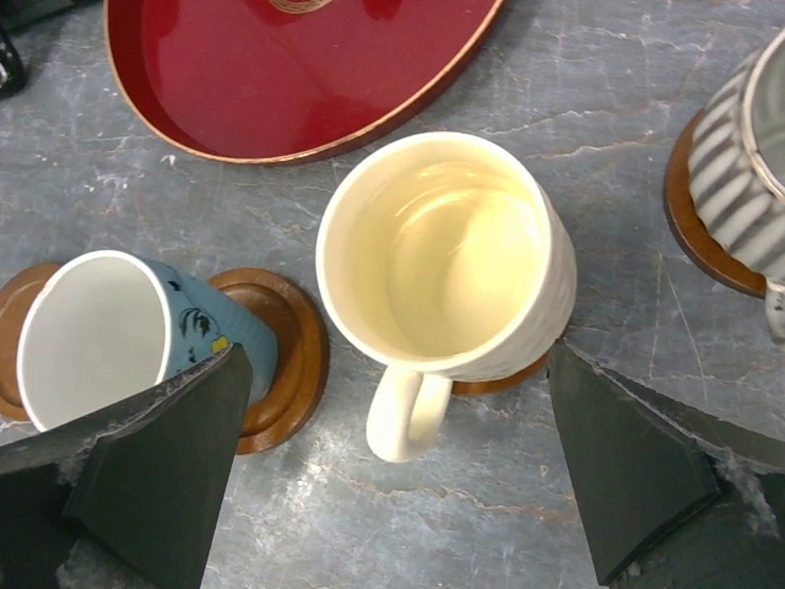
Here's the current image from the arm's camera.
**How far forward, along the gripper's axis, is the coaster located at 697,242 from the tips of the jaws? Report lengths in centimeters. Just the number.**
9.3

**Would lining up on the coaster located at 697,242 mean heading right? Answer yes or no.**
yes

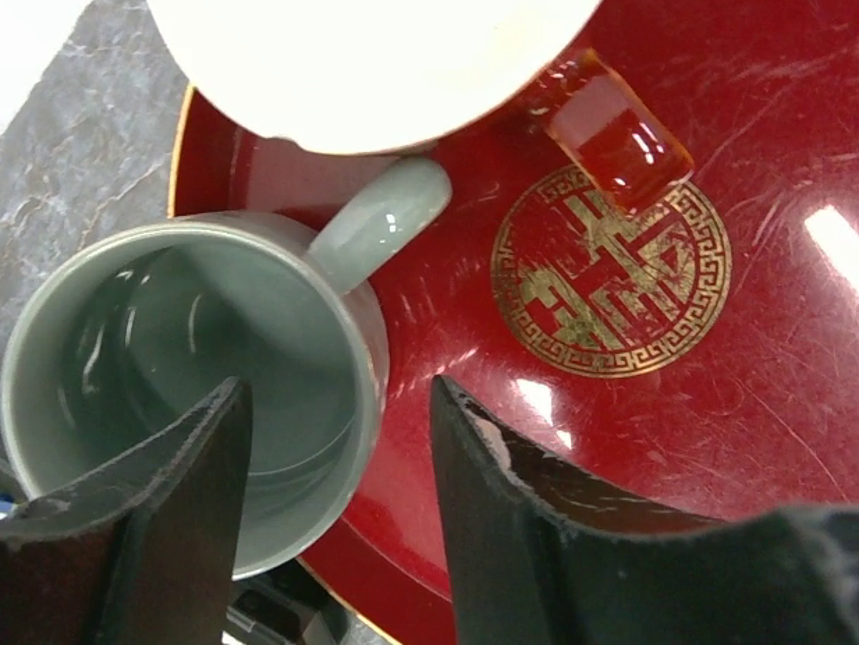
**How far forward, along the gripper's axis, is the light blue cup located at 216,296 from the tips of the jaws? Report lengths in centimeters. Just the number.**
4.7

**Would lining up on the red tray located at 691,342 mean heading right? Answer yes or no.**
yes

